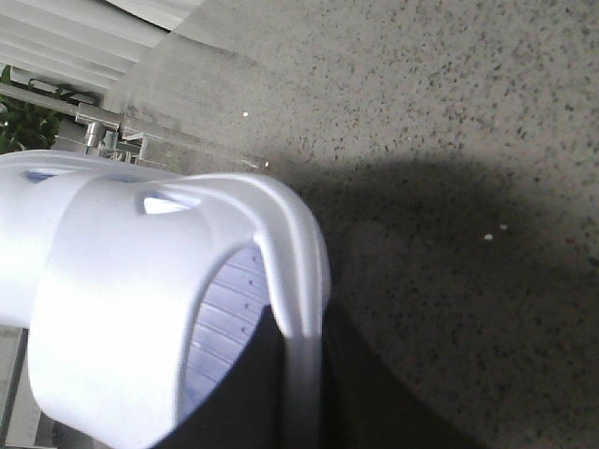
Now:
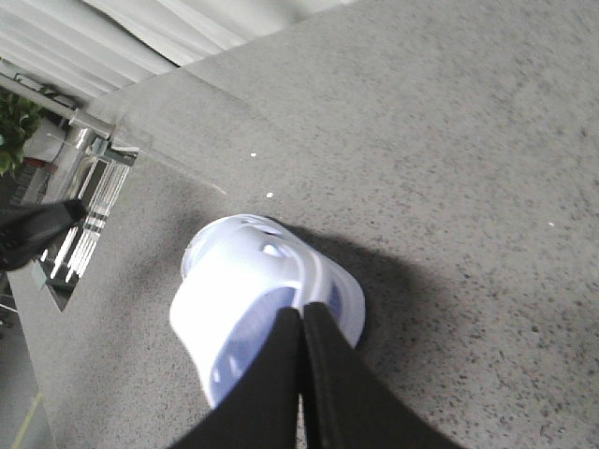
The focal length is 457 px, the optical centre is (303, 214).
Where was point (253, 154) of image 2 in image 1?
[245, 114]
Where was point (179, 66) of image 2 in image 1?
[169, 31]
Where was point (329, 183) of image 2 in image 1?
[337, 133]
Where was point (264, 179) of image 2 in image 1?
[259, 143]
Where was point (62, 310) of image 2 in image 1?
hidden
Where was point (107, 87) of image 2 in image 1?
[113, 74]
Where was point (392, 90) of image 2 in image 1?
out of view
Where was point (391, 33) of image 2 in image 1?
out of view
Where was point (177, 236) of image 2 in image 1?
hidden
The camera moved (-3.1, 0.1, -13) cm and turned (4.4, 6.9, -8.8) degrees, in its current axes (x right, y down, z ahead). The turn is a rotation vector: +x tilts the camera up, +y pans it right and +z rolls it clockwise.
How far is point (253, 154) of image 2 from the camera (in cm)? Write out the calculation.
Same point in image 1: (245, 114)
Lens distortion: small
With the camera's turn undone = (245, 114) rotated by (-4.4, -6.9, 8.8) degrees = (203, 137)
Shift in x = 203 − 253 = -50 px
Pixels from centre = 203 − 303 = -100 px
Depth = (focal length × move right − pixels from centre × move ahead) ÷ shift = (457 × (-3.1) − (-100) × (-13)) ÷ (-50) = (-1416.7 − 1300) ÷ (-50) = -2716.7 ÷ (-50) = 54.3 cm
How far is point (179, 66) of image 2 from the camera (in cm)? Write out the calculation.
Same point in image 1: (169, 31)
Lens distortion: small
With the camera's turn undone = (169, 31) rotated by (-4.4, -6.9, 8.8) degrees = (140, 42)
Shift in x = 140 − 179 = -39 px
Pixels from centre = 140 − 303 = -163 px
Depth = (focal length × move right − pixels from centre × move ahead) ÷ shift = (457 × (-3.1) − (-163) × (-13)) ÷ (-39) = (-1416.7 − 2119) ÷ (-39) = -3535.7 ÷ (-39) = 90.7 cm
